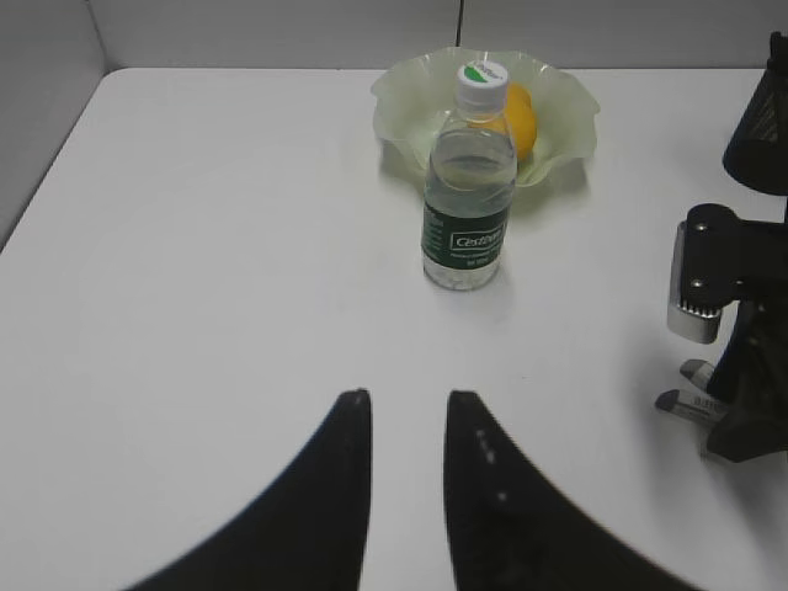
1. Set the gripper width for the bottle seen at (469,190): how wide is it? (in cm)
5.8
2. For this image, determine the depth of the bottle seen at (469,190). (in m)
0.400
